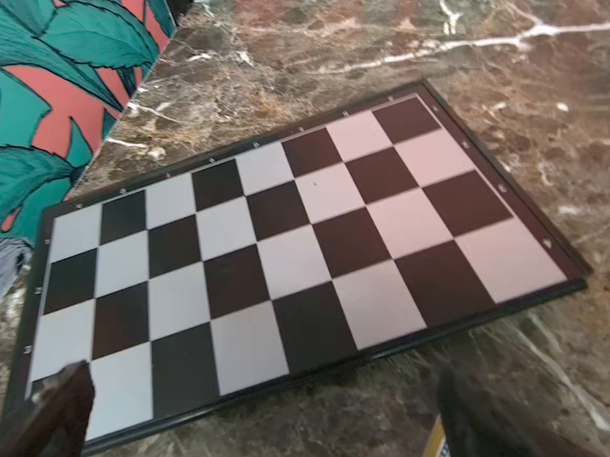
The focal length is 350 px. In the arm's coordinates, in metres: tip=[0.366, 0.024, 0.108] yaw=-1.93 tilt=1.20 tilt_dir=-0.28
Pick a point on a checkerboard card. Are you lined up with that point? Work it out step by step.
Checkerboard card: pixel (312, 248)
Where the gripper would land, going straight down: (298, 432)
Offset right in the picture ≈ 0.016 m
Offset up in the picture ≈ 0.072 m
Picture right, in the arm's axes = (cos(yaw), sin(yaw)) = (cos(-1.93), sin(-1.93)) = (-0.352, -0.936)
Picture up, in the arm's axes = (-sin(yaw), cos(yaw)) = (0.936, -0.352)
Move = offset right × picture right + offset up × picture up = 0.016 × (-0.352, -0.936) + 0.072 × (0.936, -0.352) = (0.062, -0.040) m
Target = tip + move = (0.366, 0.024) + (0.062, -0.040) = (0.428, -0.016) m
Distance to move = √(0.062² + (-0.040)²) = 0.074 m
Lined up (within 0.02 m)? 0.074 ≥ 0.02, so no
